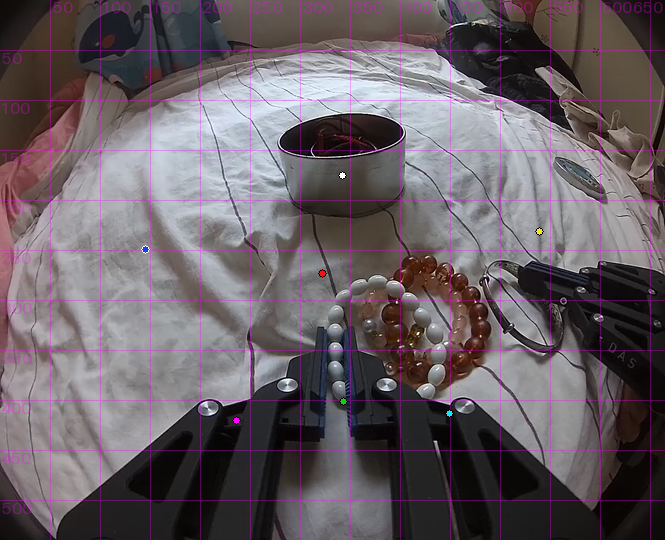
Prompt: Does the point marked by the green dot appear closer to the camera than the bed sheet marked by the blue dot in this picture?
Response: Yes.

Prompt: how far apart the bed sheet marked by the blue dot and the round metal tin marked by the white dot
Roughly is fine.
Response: 14 centimeters.

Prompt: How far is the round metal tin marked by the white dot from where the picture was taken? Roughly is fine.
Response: 16 centimeters.

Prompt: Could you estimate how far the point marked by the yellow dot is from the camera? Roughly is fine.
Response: 17 centimeters.

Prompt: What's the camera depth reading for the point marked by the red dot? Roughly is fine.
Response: 14 centimeters.

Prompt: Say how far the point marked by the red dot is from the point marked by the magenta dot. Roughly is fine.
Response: 9 centimeters.

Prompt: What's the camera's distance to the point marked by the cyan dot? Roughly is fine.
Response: 7 centimeters.

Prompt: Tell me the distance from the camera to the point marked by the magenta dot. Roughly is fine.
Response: 7 centimeters.

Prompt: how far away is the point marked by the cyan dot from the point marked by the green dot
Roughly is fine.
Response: 5 centimeters.

